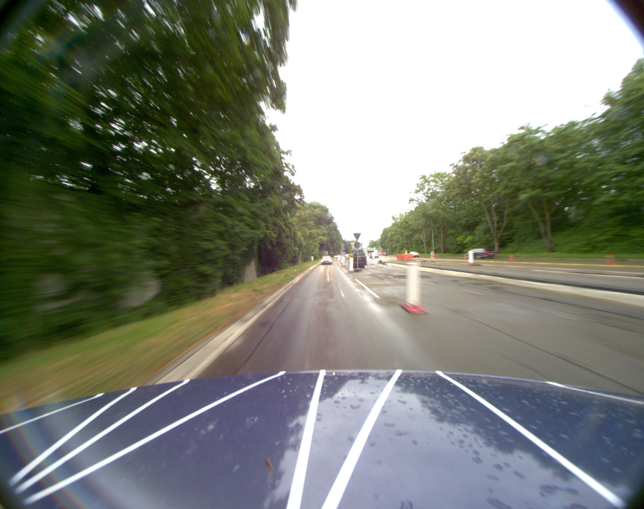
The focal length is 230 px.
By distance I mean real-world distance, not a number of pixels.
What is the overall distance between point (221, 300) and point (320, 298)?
3667 millimetres

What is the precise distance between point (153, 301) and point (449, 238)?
5285 cm

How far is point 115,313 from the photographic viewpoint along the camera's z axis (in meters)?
7.23

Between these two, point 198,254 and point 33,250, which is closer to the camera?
point 33,250

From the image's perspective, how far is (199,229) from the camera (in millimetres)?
9007

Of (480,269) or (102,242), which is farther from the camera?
(480,269)

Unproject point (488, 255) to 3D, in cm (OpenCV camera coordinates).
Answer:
(2097, -16, 2874)

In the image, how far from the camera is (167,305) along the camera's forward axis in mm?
8367

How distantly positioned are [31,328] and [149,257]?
3616mm

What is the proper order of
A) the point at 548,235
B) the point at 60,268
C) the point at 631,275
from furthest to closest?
the point at 548,235
the point at 631,275
the point at 60,268

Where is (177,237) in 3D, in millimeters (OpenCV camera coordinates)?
(-5712, -754, 8844)

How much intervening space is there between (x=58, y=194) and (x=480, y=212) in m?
47.3

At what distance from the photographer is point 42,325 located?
543 cm

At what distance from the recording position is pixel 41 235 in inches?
240

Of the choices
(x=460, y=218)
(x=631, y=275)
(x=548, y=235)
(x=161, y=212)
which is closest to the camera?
(x=161, y=212)

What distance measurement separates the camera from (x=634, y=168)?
18779 millimetres

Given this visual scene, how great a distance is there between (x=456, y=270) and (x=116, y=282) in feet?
64.5

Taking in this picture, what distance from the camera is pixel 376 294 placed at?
920 cm

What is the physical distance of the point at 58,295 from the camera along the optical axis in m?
6.38

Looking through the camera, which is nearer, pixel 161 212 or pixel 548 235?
pixel 161 212

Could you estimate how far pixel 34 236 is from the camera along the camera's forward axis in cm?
569

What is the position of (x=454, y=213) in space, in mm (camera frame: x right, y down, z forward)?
(26233, -8617, 45085)

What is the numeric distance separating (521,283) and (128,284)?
51.1 ft
